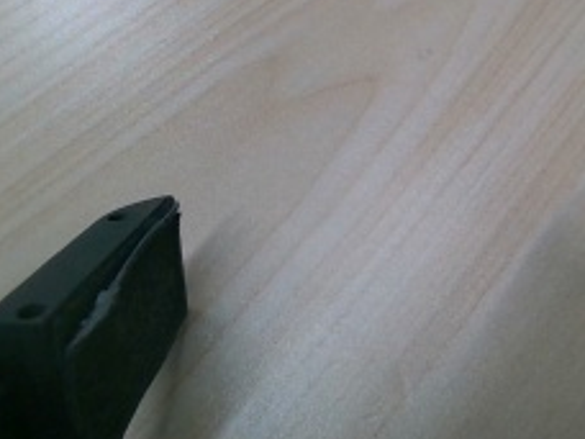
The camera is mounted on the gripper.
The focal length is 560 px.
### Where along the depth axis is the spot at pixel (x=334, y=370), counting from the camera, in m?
0.099

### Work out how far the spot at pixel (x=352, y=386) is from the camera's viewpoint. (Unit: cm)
9.7

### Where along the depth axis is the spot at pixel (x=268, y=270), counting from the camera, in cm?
10.8

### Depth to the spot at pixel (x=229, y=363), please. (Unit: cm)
10.1

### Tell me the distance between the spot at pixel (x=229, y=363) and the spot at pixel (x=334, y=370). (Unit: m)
0.019

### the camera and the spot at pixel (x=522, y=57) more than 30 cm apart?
no

